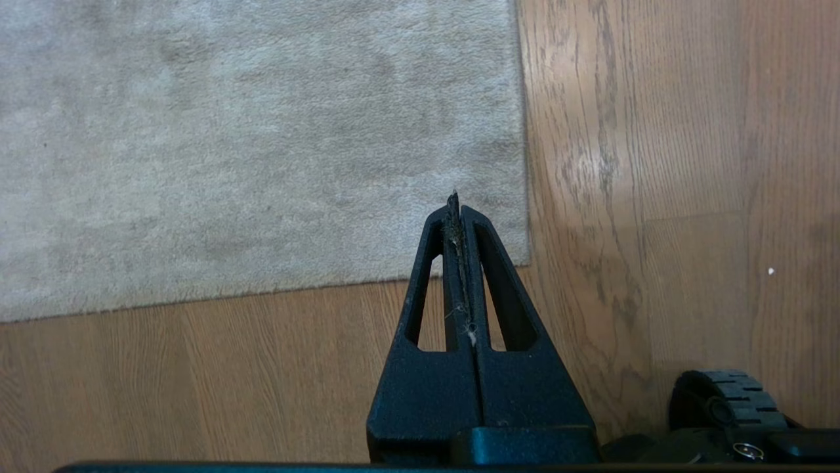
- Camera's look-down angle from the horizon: 84°
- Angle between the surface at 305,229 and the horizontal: 0°
